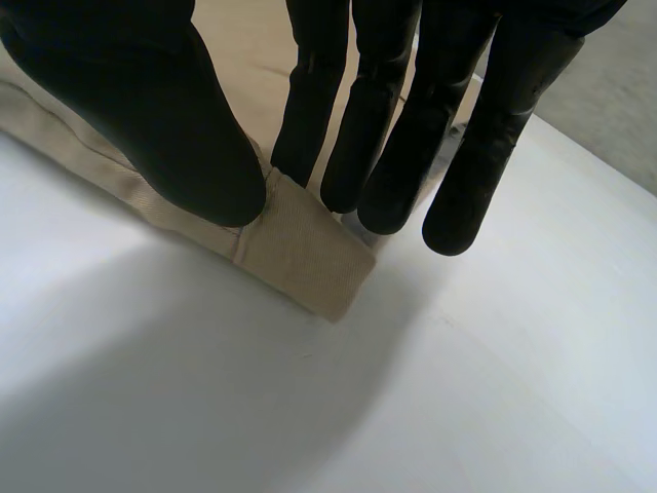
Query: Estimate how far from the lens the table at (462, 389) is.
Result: Close to 24.8 cm.
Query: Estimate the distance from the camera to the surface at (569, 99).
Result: It's 57.2 cm away.
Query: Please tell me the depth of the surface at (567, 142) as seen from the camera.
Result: Approximately 55.7 cm.
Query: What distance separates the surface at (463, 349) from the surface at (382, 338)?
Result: About 6.4 cm apart.
